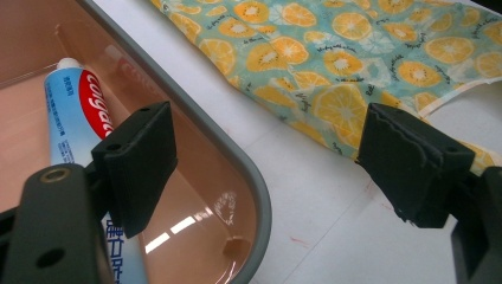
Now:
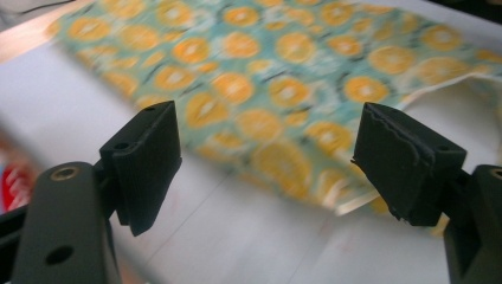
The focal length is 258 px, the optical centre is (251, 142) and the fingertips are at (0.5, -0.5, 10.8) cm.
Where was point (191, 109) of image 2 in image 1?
[254, 56]
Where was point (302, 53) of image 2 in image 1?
[358, 32]
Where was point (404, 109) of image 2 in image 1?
[457, 97]
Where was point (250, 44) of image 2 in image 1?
[308, 16]
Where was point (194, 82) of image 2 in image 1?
[256, 35]
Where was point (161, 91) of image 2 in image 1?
[225, 37]
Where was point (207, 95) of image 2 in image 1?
[269, 47]
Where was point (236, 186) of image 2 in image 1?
[289, 132]
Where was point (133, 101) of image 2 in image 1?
[198, 40]
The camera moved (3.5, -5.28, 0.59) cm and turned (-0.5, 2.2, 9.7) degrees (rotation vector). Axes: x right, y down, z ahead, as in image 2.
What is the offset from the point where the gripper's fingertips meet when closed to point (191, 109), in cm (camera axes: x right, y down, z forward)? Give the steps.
Same point in image 1: (254, 56)
Lens distortion: small
With the camera's turn undone = (254, 56) rotated by (0.5, -2.2, -9.7) degrees = (229, 55)
Parallax in y = 55 - 109 = -54 px
Pixels from centre = 55 - 142 = -87 px
Depth = (focal length * move down - pixels from centre * move ahead) / parallax = (258 * (-5.28) - (-87) * 0.59) / (-54) = (-1362.24 - (-51.33)) / (-54) = -1310.91 / (-54) = 24.3 cm
Right of the camera = (x - centre x) * depth / focal length = (191 - 251) * 24.3 / 258 = -5.7 cm
Down from the camera = (y - centre y) * depth / focal length = (109 - 142) * 24.3 / 258 = -3.1 cm
From the fingertips = (right, down, depth) - fingertips = (-5.7, -3.1, 24.3) - (0.5, -0.5, 10.8) = (-6.2, -2.6, 13.5) cm
If I closed now, would that point be between the fingertips? no
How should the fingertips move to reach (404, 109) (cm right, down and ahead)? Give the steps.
Same point in image 1: (457, 97)
Lens distortion: small
With the camera's turn undone = (457, 97) rotated by (0.5, -2.2, -9.7) degrees = (431, 64)
Parallax in y = 64 - 109 = -45 px
Pixels from centre = 64 - 142 = -78 px
Depth = (focal length * move down - pixels from centre * move ahead) / parallax = (258 * (-5.28) - (-78) * 0.59) / (-45) = (-1362.24 - (-46.02)) / (-45) = -1316.22 / (-45) = 29.2 cm
Right of the camera = (x - centre x) * depth / focal length = (404 - 251) * 29.2 / 258 = 17.3 cm
Down from the camera = (y - centre y) * depth / focal length = (109 - 142) * 29.2 / 258 = -3.7 cm
From the fingertips = (right, down, depth) - fingertips = (17.3, -3.7, 29.2) - (0.5, -0.5, 10.8) = (16.8, -3.2, 18.4) cm
If I closed now, would that point be between the fingertips? no
